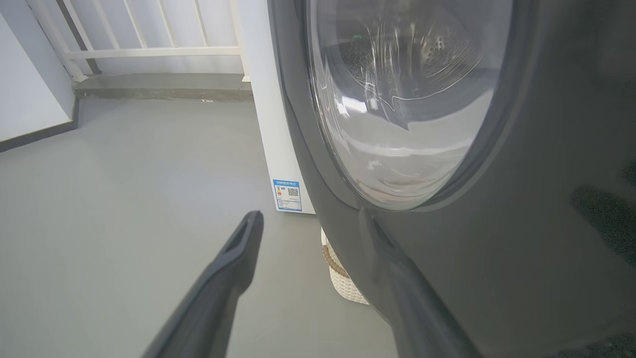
* **the white railing near 149,49 camera range:** 1.248 m
* **estimated depth of the blue label near 288,195:** 0.620 m
* **distance from the white railing near 149,49 to the blue label near 288,195:** 1.235 m
* **closer one (the point at 241,72, the point at 180,136):** the point at 180,136
* **the point at 63,317 camera depth:** 0.479 m
